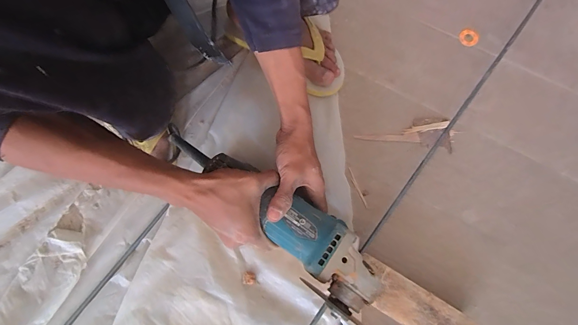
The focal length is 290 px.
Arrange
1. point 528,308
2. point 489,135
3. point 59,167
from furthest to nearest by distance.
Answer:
point 489,135 > point 528,308 > point 59,167

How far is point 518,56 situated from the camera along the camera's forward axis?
1.647 feet

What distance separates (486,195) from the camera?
0.457 meters

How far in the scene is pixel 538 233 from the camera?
0.444 m

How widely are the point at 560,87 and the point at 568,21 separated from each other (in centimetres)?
13.7

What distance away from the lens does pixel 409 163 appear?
466 mm

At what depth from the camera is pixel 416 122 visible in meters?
0.479

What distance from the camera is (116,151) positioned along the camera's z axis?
0.307 meters

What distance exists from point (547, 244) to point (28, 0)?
630mm

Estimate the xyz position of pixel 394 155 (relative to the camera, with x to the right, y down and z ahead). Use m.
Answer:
(0.168, -0.012, 0.470)

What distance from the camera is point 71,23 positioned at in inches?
7.49

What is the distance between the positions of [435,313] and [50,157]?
48.0 cm

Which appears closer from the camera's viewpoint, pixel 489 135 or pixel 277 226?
pixel 277 226

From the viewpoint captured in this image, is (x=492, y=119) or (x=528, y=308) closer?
(x=528, y=308)

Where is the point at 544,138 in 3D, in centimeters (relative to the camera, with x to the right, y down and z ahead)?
(41.4, -3.9, 47.8)

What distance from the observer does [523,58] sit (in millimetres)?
503

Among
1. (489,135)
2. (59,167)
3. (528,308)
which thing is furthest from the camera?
(489,135)

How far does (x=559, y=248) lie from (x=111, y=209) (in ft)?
2.193

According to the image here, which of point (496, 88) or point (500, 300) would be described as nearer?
point (500, 300)

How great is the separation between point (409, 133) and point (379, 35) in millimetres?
183

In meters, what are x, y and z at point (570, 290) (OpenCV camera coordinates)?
(0.406, 0.185, 0.425)

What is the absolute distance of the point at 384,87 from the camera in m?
0.492

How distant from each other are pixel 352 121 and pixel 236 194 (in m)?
0.249
